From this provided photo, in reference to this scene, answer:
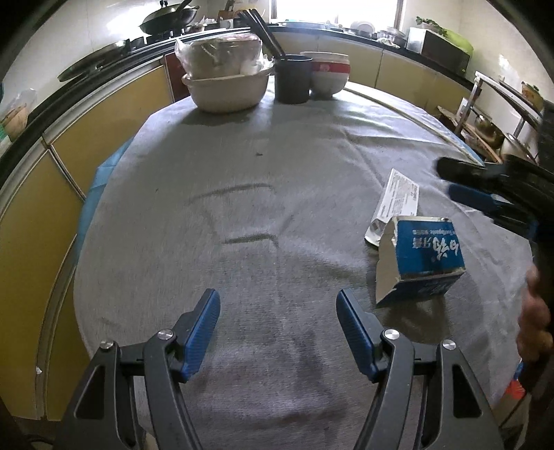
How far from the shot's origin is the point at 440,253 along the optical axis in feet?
0.471

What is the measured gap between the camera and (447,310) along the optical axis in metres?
0.158

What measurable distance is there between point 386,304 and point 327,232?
91 millimetres

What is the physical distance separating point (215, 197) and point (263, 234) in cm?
7.4

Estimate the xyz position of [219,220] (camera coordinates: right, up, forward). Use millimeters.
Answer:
(-58, 17, 211)

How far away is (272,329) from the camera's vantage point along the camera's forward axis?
0.513 feet

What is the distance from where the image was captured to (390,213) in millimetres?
200

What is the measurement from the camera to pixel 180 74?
48.0cm

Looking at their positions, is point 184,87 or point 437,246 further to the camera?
point 184,87

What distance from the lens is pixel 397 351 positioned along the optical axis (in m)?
0.063

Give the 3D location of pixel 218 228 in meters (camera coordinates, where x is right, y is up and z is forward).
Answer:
(-0.058, 0.009, 0.206)

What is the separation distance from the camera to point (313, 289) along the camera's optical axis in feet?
0.573

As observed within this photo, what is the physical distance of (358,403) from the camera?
12.1cm

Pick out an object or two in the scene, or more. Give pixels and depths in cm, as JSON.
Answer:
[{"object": "grey tablecloth", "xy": [242, 215], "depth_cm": 21.5}, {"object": "flat white box", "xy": [398, 204], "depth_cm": 20.8}, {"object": "torn blue carton", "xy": [424, 258], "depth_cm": 14.3}]

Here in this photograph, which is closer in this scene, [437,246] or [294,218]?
[437,246]

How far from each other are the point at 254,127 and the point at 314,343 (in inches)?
12.47

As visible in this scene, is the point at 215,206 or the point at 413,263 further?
the point at 215,206

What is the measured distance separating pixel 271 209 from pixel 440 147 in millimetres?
419
